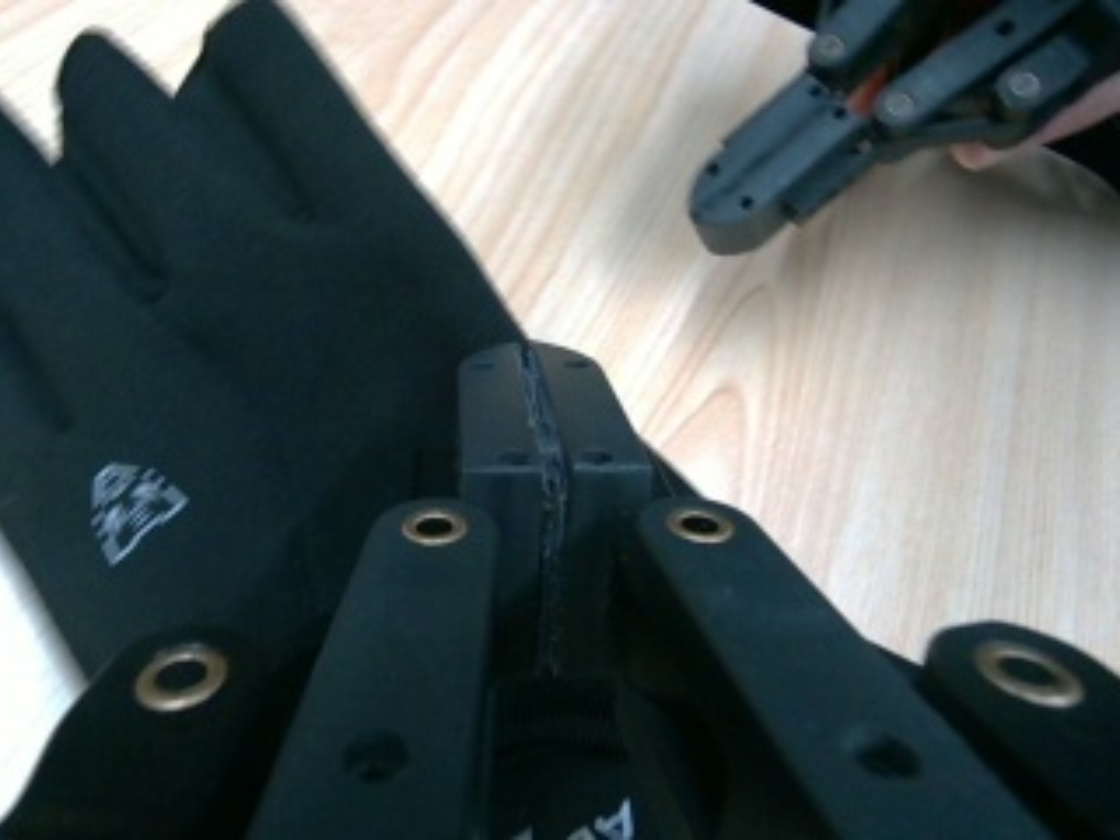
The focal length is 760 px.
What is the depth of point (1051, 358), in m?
0.231
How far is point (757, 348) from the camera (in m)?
0.207
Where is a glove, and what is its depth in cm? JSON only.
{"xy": [162, 400], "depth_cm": 15.5}
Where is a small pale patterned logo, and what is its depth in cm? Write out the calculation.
Pixel: (138, 509)
Edges: (91, 531), (158, 476)
Apparent size = sqrt((158 - 91)^2 + (531 - 476)^2) = 87 px
Physical size ≈ 1.5 cm
Distance = focal length * physical size / apparent size = 760 * 1.5 / 87 = 13.1 cm
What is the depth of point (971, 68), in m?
0.157
